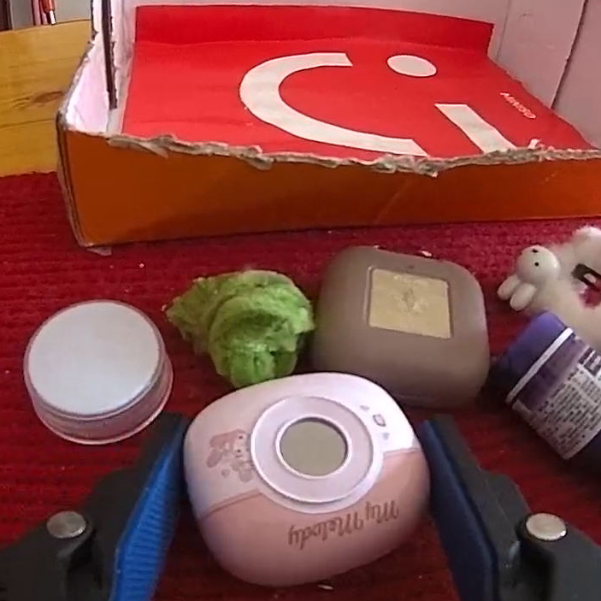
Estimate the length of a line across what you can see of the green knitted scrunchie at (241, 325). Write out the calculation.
Physical span ≈ 2.9 cm
Edge pixels: (207, 359), (290, 279)
Span in pixels = √((290 − 207)² + (359 − 279)²) = 115 px
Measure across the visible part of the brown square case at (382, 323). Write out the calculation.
Physical span ≈ 4.7 cm
Edge pixels: (315, 311), (488, 344)
Span in pixels = √((488 − 315)² + (344 − 311)²) = 176 px
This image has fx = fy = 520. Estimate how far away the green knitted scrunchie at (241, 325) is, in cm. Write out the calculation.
Depth = focal length × physical span / span in pixels = 520 × 2.9 / 115 = 13.1 cm
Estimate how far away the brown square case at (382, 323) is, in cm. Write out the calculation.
Depth = focal length × physical span / span in pixels = 520 × 4.7 / 176 = 13.9 cm
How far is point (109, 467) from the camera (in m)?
0.12
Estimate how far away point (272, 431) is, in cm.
10.1
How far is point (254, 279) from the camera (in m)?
0.13
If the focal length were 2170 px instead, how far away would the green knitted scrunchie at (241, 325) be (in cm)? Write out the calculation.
Depth = focal length × physical span / span in pixels = 2170 × 2.9 / 115 = 54.7 cm
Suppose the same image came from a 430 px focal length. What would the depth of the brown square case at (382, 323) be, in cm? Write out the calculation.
Depth = focal length × physical span / span in pixels = 430 × 4.7 / 176 = 11.5 cm
